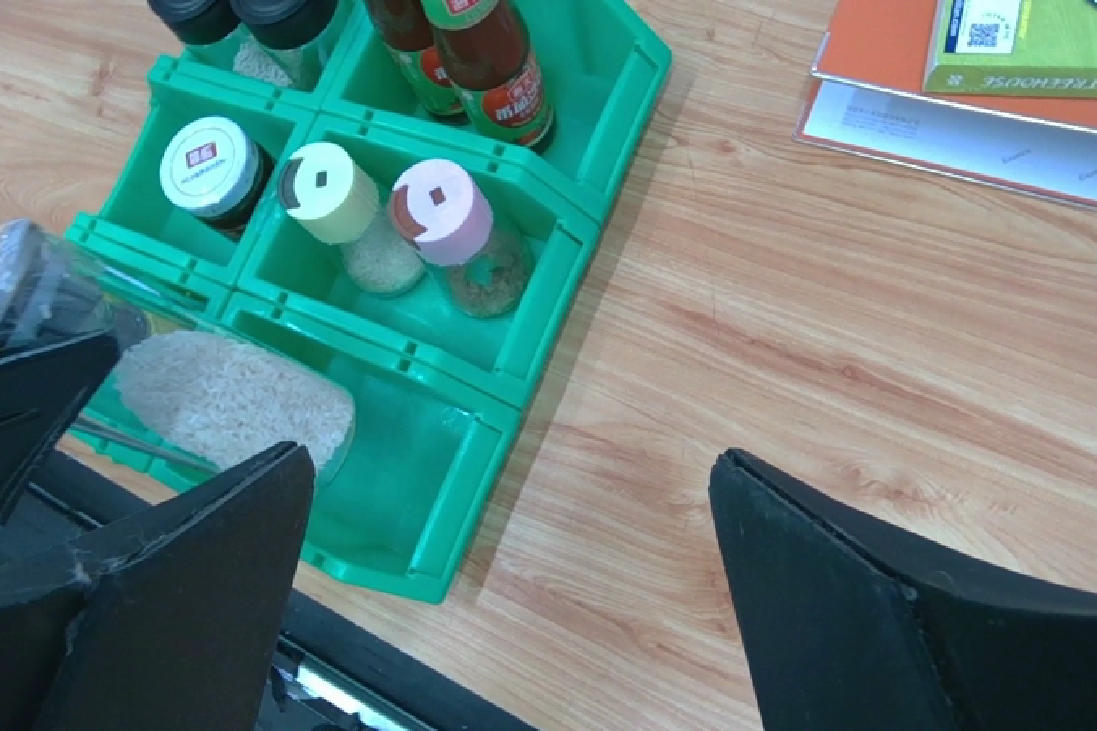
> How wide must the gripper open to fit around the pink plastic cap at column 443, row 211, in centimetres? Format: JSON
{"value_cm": 5.6}
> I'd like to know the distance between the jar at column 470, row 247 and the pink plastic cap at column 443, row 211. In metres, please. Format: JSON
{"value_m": 0.025}
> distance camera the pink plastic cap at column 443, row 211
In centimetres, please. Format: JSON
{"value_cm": 35.6}
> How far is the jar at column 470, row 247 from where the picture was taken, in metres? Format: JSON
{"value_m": 0.371}
